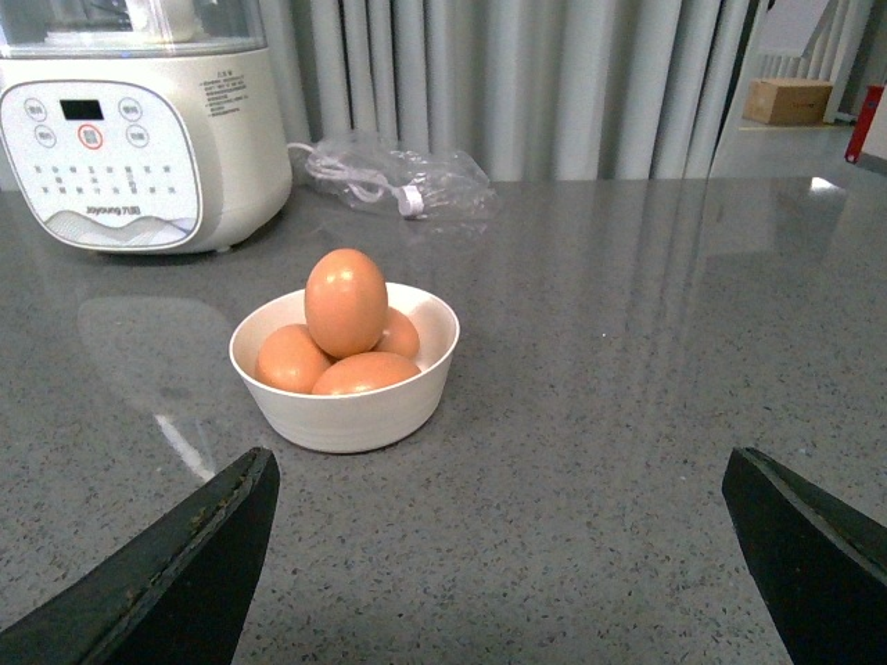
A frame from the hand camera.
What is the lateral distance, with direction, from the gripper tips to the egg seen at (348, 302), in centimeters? 5.6 cm to the left
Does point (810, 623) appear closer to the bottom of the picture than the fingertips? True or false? True
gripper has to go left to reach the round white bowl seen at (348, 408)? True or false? True
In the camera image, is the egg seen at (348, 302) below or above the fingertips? Above
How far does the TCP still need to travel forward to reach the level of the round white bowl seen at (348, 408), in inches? 4.8 in
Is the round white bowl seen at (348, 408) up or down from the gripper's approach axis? Down
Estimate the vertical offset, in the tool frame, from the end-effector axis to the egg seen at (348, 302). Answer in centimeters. 5.0 cm down
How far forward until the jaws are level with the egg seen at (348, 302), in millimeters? 167 mm
